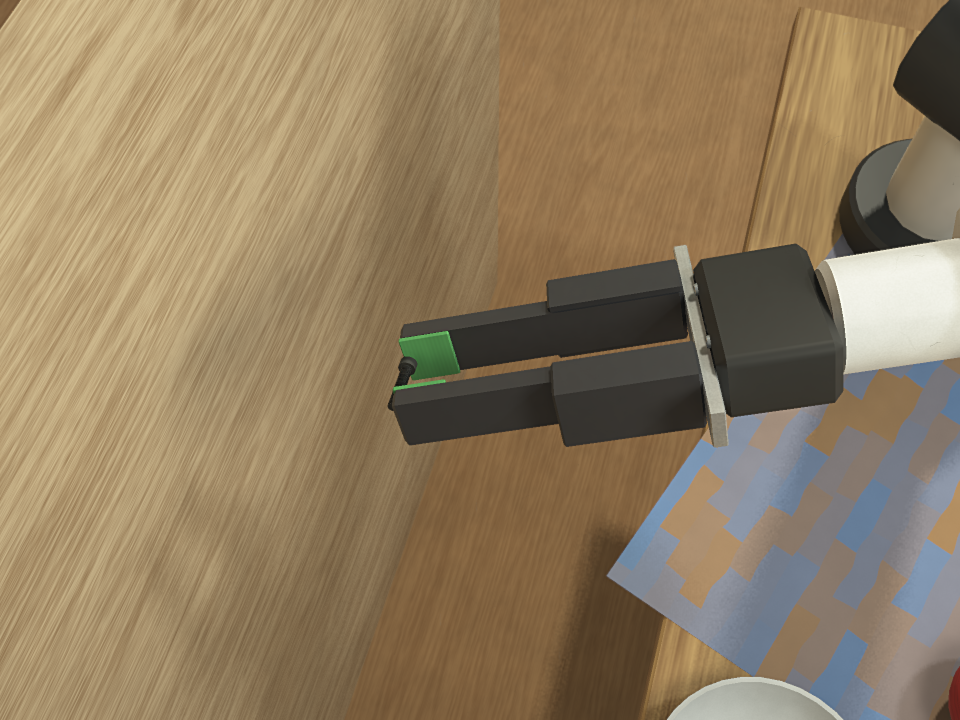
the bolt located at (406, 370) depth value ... 17.6 inches
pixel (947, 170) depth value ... 29.1 inches
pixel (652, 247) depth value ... 63.1 inches
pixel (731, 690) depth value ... 25.3 inches
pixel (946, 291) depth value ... 15.3 inches
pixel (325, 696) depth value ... 44.7 inches
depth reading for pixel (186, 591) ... 25.6 inches
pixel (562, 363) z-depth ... 16.1 inches
